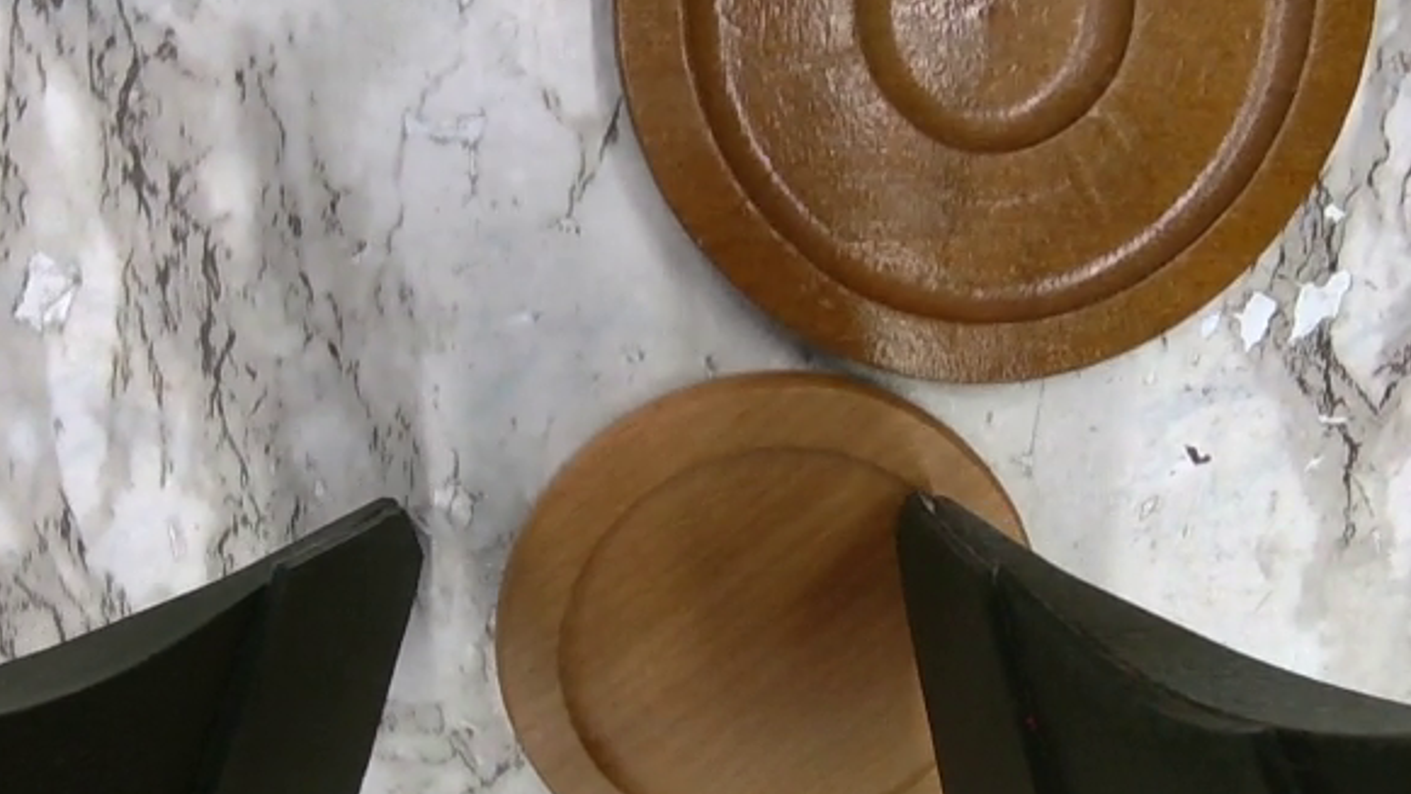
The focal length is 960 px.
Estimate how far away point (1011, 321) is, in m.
0.143
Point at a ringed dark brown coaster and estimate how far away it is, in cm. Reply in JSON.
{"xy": [987, 78], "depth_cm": 13.9}
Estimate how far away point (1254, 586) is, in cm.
16.6
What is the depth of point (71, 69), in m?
0.136
